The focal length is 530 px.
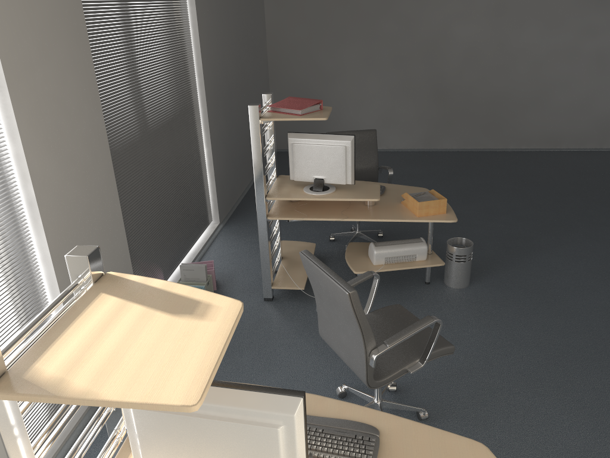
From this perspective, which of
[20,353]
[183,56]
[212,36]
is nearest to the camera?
[20,353]

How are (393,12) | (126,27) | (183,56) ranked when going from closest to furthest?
(126,27)
(183,56)
(393,12)

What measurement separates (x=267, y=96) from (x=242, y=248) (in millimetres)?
1685

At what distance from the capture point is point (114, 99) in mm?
3527

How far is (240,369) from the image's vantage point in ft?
11.4

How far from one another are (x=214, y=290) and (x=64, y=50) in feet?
7.37

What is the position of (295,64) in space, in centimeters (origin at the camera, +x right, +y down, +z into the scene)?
(-14, -247, 793)

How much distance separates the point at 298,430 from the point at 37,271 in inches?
78.1

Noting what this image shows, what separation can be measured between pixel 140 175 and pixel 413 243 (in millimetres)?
2153

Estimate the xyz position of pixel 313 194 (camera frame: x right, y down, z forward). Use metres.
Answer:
(0.06, -0.26, 3.91)

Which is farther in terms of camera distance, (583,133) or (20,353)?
(583,133)

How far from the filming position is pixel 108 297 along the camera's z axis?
58.5 inches

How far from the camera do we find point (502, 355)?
351 centimetres

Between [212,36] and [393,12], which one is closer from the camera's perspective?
[212,36]

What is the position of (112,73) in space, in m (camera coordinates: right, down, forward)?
(-1.27, -1.03, 3.49)

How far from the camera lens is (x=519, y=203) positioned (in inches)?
237

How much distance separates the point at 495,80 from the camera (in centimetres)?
765

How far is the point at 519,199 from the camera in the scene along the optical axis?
6.13m

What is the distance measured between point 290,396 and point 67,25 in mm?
2495

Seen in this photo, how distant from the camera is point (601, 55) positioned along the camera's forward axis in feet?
24.1

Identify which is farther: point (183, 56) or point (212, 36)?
point (212, 36)

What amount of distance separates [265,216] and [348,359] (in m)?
1.59

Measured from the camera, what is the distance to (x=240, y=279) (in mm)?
4608
